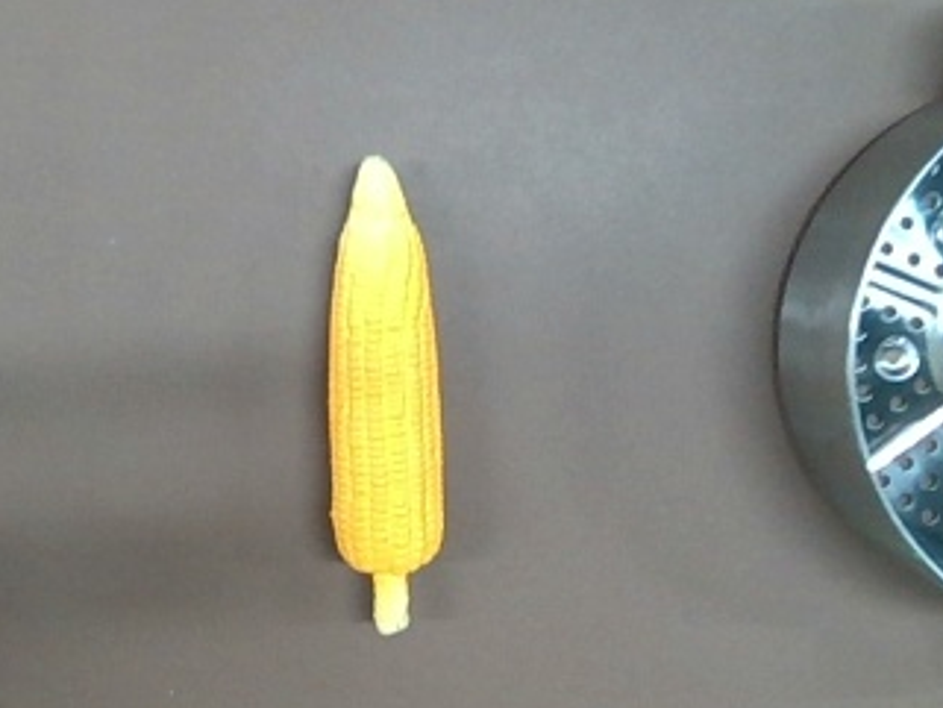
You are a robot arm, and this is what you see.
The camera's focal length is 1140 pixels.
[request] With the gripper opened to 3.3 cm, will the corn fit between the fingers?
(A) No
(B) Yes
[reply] (A) No
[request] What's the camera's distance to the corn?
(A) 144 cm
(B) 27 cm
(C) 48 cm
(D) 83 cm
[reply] (C) 48 cm
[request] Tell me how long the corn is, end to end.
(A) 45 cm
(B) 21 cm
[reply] (B) 21 cm
